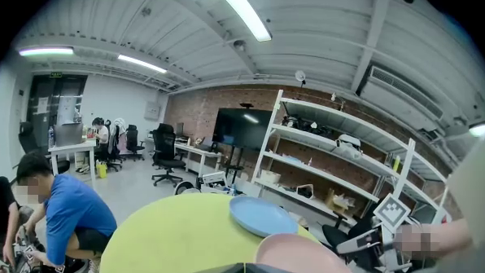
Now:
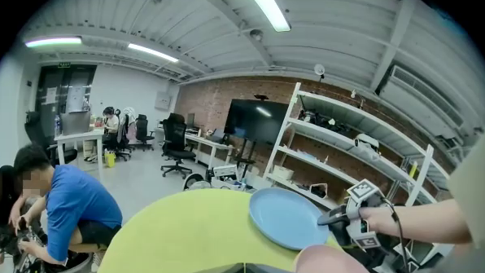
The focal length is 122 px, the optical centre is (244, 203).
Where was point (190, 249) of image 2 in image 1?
[176, 238]
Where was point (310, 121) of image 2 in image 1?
[293, 126]
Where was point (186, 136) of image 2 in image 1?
[176, 145]
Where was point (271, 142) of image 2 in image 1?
[257, 148]
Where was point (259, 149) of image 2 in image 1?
[247, 155]
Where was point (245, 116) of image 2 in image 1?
[233, 123]
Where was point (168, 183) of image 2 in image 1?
[160, 192]
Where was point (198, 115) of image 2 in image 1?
[187, 124]
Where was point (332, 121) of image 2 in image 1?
[314, 125]
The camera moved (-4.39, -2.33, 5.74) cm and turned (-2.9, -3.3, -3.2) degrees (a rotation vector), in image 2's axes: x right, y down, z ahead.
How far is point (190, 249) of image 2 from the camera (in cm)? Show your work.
Same point in image 1: (176, 238)
Lens distortion: too large to triangulate
Depth ≈ 19.4 cm
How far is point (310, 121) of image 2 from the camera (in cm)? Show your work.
Same point in image 1: (293, 126)
Lens distortion: too large to triangulate
Depth ≈ 130.9 cm
